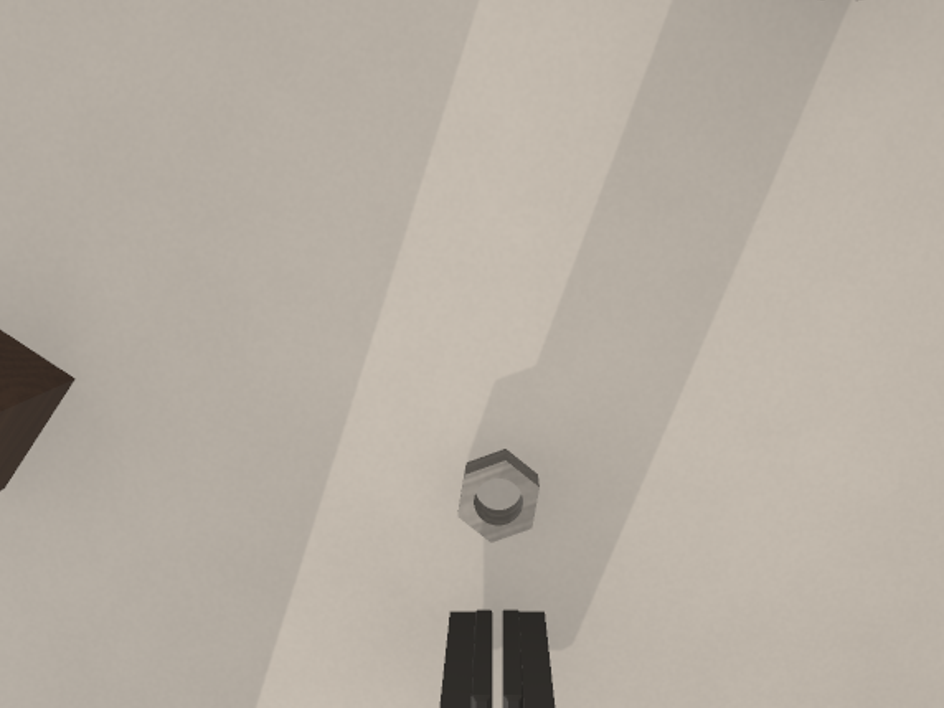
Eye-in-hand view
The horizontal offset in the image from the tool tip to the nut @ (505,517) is 0.1 centimeters right.
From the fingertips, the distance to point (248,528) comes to 3.8 centimeters.
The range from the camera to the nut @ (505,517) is 10.6 centimeters.
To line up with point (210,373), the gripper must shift left.
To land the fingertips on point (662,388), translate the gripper 2.2 centimeters right, 3.7 centimeters up and 0.5 centimeters forward.
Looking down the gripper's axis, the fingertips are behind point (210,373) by 0.6 centimeters.
